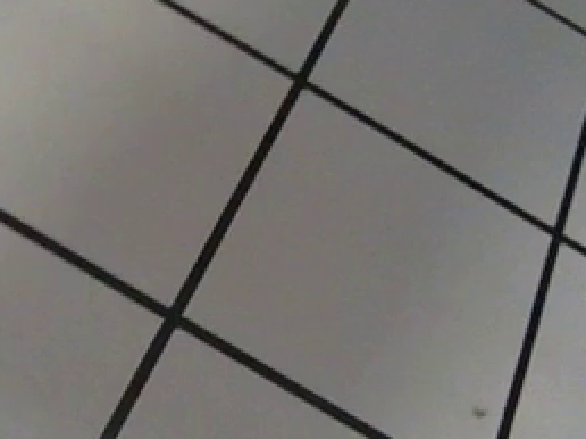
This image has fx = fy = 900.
- pixel <360, 160> distance from viewpoint: 11.6 inches
- distance camera to pixel <348, 35>: 12.7 inches
- pixel <482, 192> distance from lens: 12.2 inches
